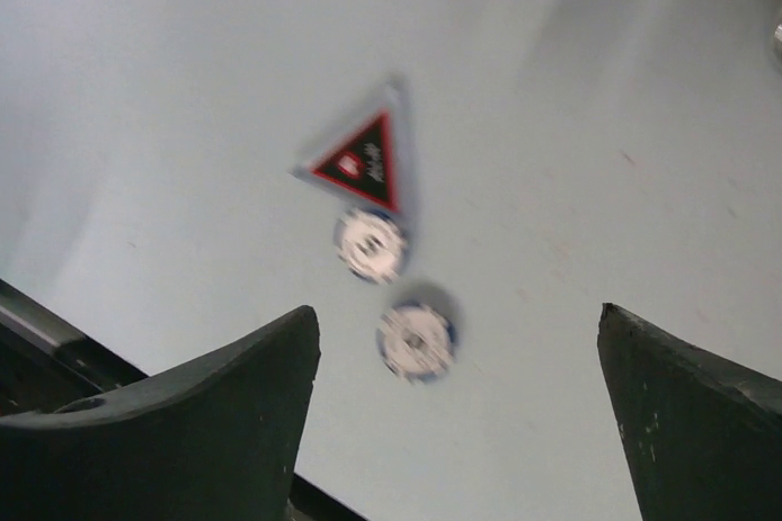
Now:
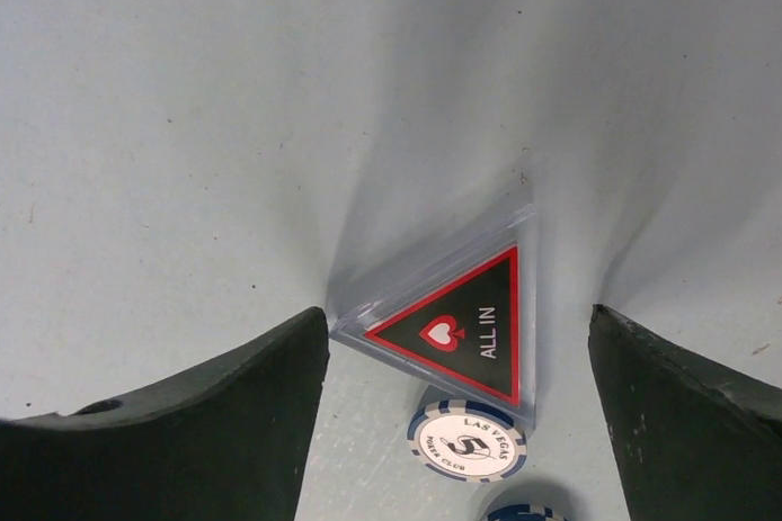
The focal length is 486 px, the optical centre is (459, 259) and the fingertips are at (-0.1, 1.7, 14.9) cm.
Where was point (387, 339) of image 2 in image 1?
[321, 172]
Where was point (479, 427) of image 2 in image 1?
[375, 227]
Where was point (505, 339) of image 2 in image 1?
[385, 168]
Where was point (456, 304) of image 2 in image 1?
[355, 146]
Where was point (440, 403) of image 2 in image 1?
[351, 213]
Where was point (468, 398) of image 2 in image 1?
[367, 207]
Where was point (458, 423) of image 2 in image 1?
[362, 226]
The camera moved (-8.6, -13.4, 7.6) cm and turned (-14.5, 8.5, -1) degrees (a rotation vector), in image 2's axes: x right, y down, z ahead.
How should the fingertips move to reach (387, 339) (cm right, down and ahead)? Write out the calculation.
In image 1: (321, 172)
Lens distortion: small
Without the rotation = (321, 172) rotated by (14.5, -8.5, 1) degrees = (225, 23)
Shift in y = 23 - 339 = -316 px
Pixels from centre = 23 - 259 = -236 px
Depth = (focal length × move down - pixels from centre × move ahead) / shift = (486 × (-13.4) - (-236) × 7.6) / (-316) = (-6512.4 - (-1793.6)) / (-316) = -4718.8 / (-316) = 14.9 cm
Right of the camera = (x - centre x) × depth / focal length = (387 - 459) × 14.9 / 486 = -2.2 cm
Down from the camera = (y - centre y) × depth / focal length = (339 - 259) × 14.9 / 486 = 2.5 cm
From the fingertips = (right, down, depth) - fingertips = (-2.2, 2.5, 14.9) - (-0.1, 1.7, 14.9) = (-2.1, 0.8, 0.0) cm
Between the fingers? maybe
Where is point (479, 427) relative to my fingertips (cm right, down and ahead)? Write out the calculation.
In image 1: (375, 227)
Lens distortion: small
Without the rotation = (375, 227) rotated by (14.5, -8.5, 1) degrees = (293, 92)
Shift in y = 92 - 427 = -335 px
Pixels from centre = 92 - 259 = -167 px
Depth = (focal length × move down - pixels from centre × move ahead) / shift = (486 × (-13.4) - (-167) × 7.6) / (-335) = (-6512.4 - (-1269.2)) / (-335) = -5243.2 / (-335) = 15.7 cm
Right of the camera = (x - centre x) × depth / focal length = (479 - 459) × 15.7 / 486 = 0.6 cm
Down from the camera = (y - centre y) × depth / focal length = (427 - 259) × 15.7 / 486 = 5.4 cm
From the fingertips = (right, down, depth) - fingertips = (0.6, 5.4, 15.7) - (-0.1, 1.7, 14.9) = (0.7, 3.7, 0.8) cm
Between the fingers? no
